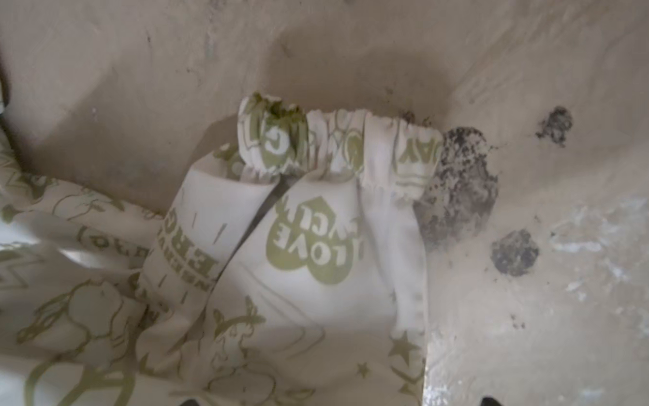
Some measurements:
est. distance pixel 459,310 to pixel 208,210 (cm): 11.9
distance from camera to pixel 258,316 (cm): 12.7
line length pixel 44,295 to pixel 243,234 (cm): 7.6
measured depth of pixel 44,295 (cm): 12.5
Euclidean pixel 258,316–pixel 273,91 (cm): 8.9
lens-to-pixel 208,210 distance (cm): 13.6
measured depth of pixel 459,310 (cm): 14.4
